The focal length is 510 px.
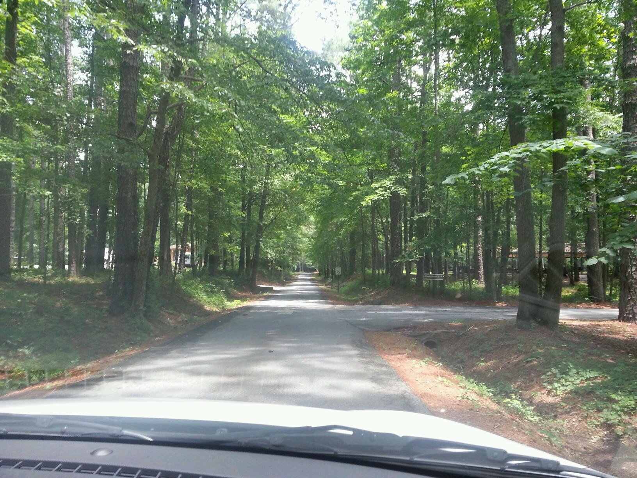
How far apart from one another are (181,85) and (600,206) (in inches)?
386

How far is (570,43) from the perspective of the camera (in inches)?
566

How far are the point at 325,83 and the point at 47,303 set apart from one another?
10033 mm

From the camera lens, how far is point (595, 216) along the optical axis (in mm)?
9211

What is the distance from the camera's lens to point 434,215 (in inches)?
1071

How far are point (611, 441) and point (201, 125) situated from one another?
17718 mm

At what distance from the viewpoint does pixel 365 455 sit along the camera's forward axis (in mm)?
2793

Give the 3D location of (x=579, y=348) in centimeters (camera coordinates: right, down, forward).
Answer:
(493, 207, 963)

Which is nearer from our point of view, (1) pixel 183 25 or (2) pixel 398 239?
(1) pixel 183 25

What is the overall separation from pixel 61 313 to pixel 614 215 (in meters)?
13.1

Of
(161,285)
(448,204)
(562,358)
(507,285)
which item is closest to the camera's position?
(562,358)

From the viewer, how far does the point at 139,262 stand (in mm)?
16094

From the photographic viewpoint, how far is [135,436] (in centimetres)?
305

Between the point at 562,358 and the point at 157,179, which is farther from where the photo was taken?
the point at 157,179

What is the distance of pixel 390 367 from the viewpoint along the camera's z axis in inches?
373

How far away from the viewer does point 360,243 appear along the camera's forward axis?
47781 mm

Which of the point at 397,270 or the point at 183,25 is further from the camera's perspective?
the point at 397,270

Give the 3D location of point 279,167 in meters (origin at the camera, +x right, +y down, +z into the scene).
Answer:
(-1.40, -2.54, 18.19)

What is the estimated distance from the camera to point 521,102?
10328 mm

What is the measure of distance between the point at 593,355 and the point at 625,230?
3353 mm

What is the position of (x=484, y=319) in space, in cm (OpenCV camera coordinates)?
(534, 258, 1638)

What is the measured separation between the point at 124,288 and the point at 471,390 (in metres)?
11.4

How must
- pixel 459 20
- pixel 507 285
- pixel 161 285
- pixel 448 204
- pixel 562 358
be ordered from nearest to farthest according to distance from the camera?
pixel 562 358, pixel 459 20, pixel 161 285, pixel 448 204, pixel 507 285
